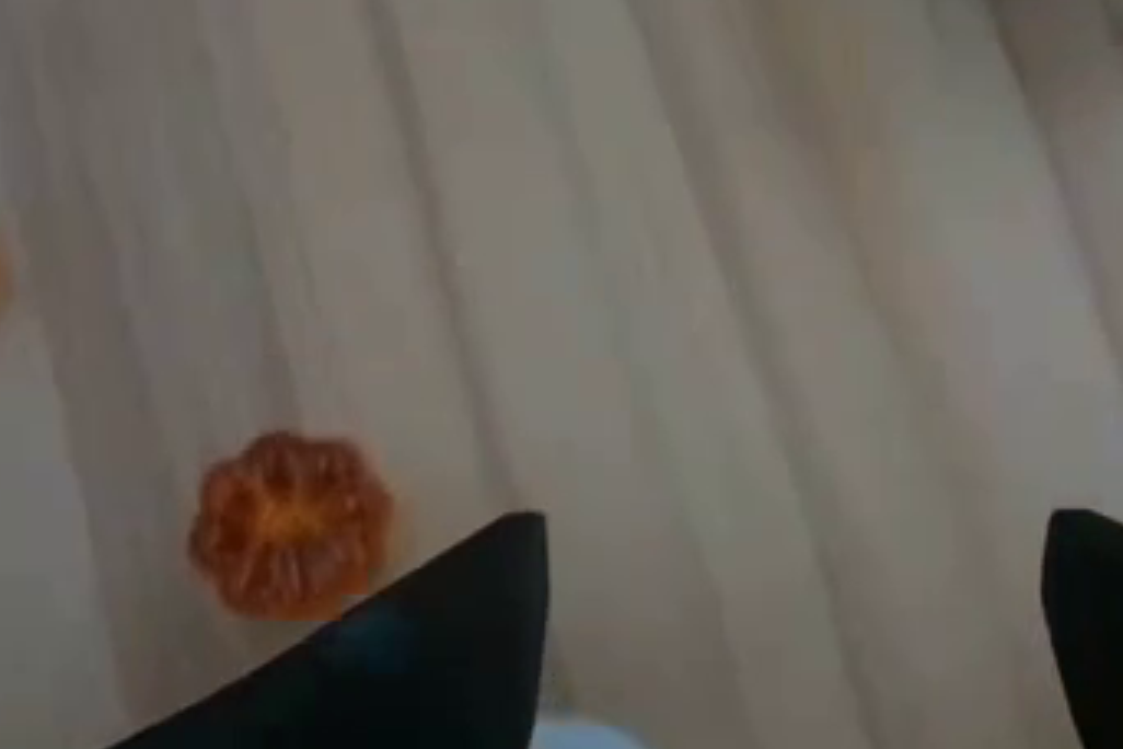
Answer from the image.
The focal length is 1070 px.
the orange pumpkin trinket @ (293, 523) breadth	2.3 cm
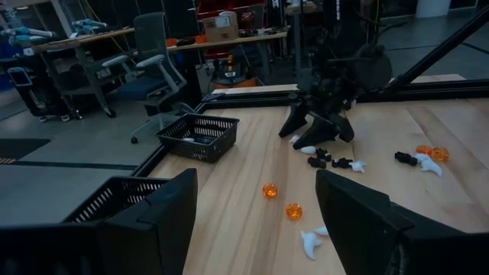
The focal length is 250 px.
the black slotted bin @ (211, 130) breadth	16.9 cm
